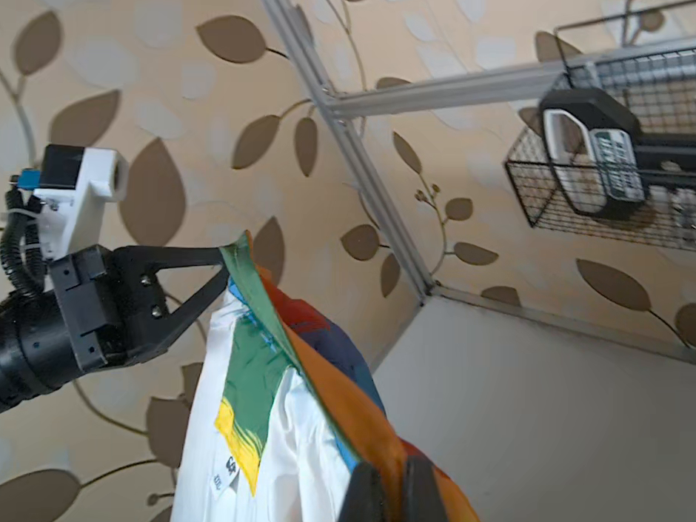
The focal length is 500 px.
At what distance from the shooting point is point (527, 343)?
0.82 metres

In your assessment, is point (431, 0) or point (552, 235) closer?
point (431, 0)

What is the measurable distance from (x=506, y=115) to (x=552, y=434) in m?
0.42

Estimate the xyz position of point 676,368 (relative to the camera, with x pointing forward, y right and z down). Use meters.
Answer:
(0.661, 0.451, 0.136)

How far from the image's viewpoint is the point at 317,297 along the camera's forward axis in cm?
95.6

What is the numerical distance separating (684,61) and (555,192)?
0.16 metres

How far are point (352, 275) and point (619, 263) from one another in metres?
0.49

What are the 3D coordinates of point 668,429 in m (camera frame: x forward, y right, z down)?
(0.615, 0.404, 0.195)

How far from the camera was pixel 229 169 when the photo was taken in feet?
2.68

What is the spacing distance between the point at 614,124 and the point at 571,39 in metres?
0.19

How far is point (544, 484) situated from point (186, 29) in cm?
78.3

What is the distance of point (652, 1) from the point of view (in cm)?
42.6

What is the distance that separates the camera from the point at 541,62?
54.7cm

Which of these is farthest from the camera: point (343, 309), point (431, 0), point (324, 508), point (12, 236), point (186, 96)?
point (343, 309)

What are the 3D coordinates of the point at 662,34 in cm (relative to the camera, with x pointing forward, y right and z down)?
(43.9, 30.6, -20.6)

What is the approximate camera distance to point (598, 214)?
0.45 meters

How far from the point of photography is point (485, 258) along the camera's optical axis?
889 millimetres

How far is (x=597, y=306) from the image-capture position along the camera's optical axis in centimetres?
76.1

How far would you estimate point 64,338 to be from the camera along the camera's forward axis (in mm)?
338

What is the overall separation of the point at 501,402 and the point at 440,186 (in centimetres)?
33.9

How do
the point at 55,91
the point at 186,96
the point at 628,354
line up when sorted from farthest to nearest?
the point at 186,96 > the point at 628,354 > the point at 55,91

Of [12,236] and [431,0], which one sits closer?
[12,236]

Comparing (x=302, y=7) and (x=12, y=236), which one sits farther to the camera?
(x=302, y=7)
